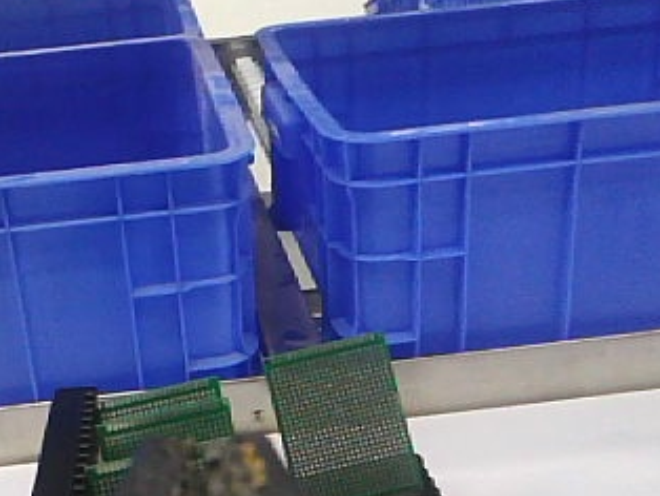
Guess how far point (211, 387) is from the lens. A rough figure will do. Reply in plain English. In this image, the depth of point (211, 387) is roughly 47 cm.
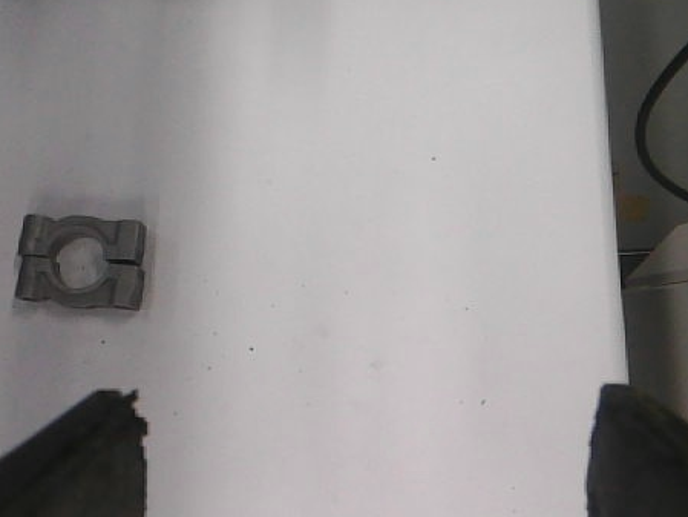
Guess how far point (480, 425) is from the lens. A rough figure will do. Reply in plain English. In this image, the depth of point (480, 425) is roughly 32 cm.
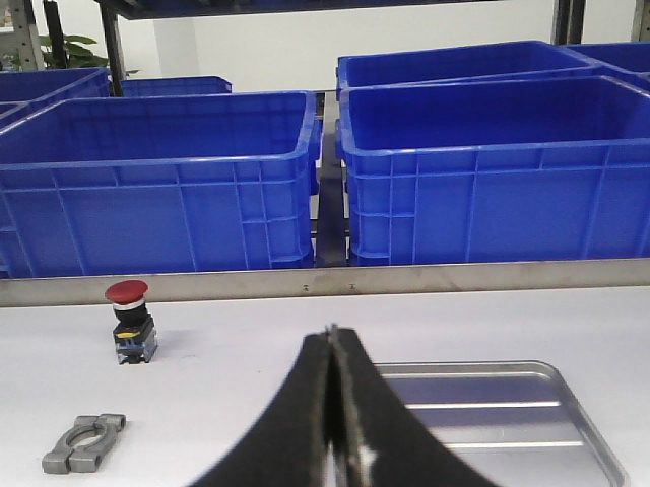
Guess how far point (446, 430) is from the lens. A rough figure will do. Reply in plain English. In this image, the depth of point (446, 430) is roughly 38 cm.
